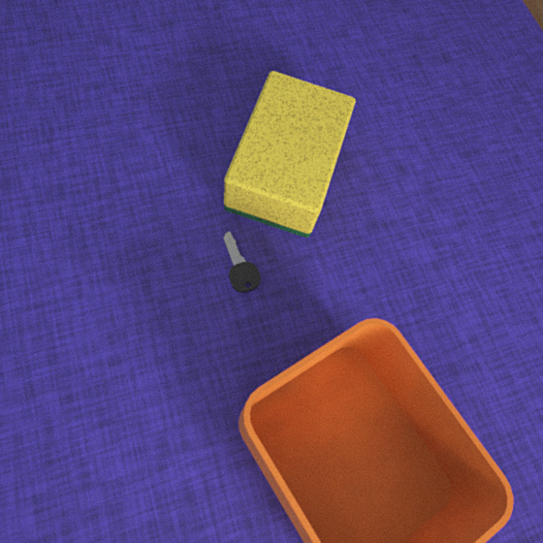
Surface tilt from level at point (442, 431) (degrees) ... 90
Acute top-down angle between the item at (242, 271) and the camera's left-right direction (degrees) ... 69
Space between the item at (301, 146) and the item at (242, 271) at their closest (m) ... 0.015
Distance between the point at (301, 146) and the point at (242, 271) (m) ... 0.091
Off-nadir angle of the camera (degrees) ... 22
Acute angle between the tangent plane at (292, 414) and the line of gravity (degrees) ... 90
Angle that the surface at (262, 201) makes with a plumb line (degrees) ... 0
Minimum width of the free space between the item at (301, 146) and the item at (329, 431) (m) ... 0.078
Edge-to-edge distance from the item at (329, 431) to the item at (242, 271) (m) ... 0.060
